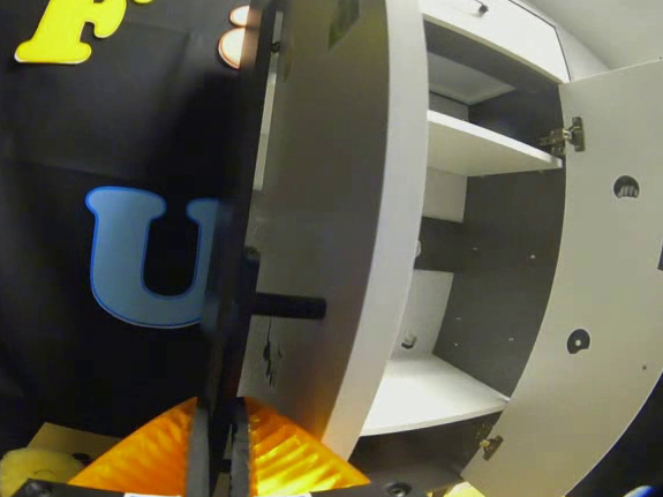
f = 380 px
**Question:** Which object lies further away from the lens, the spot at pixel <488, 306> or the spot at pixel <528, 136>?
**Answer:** I'd go with the spot at pixel <488, 306>.

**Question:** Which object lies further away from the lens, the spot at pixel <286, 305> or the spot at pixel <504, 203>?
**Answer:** I'd go with the spot at pixel <504, 203>.

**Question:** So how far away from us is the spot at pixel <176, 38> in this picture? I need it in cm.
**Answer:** Roughly 57.6 centimeters from the viewpoint.

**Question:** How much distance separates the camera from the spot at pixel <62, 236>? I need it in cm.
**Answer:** It's roughly 52.5 centimeters from the lens.

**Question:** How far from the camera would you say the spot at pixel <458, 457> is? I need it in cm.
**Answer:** Maybe 60.2 centimeters.

